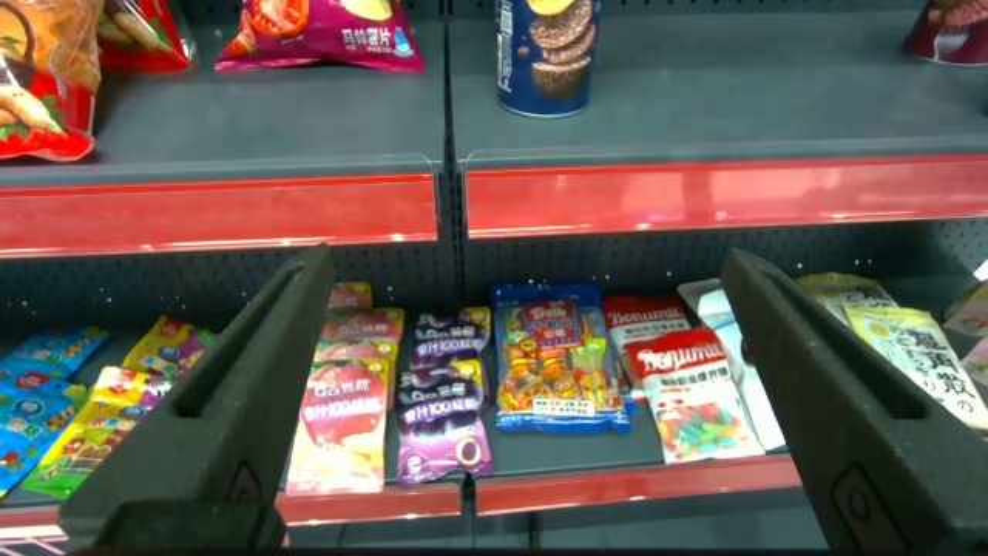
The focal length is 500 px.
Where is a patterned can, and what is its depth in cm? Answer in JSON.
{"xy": [547, 28], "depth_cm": 31.4}
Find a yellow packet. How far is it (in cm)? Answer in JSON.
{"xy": [900, 331], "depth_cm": 70.5}
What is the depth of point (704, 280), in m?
0.791
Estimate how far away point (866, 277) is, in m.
0.835
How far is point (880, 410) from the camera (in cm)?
7.7
